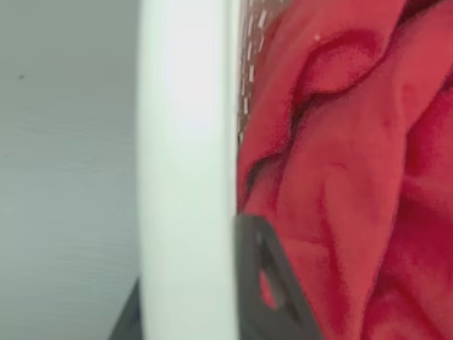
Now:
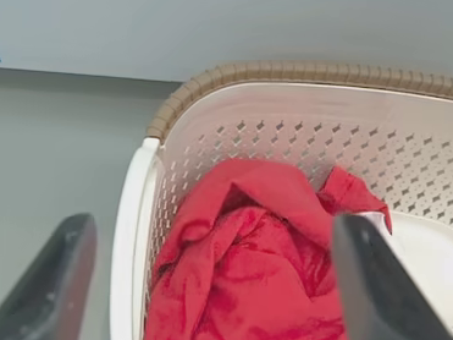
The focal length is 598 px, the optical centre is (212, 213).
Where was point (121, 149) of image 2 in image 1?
out of view
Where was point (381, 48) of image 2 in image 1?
out of view
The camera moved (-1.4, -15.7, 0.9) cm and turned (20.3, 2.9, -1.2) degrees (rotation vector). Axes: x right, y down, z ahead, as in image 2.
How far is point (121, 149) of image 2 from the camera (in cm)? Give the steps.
Match in image 1: out of view, so can't triangulate
Depth by eye ≈ 46.4 cm
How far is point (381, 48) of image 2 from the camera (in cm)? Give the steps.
Match in image 1: out of view, so can't triangulate
Depth by eye ≈ 40.7 cm
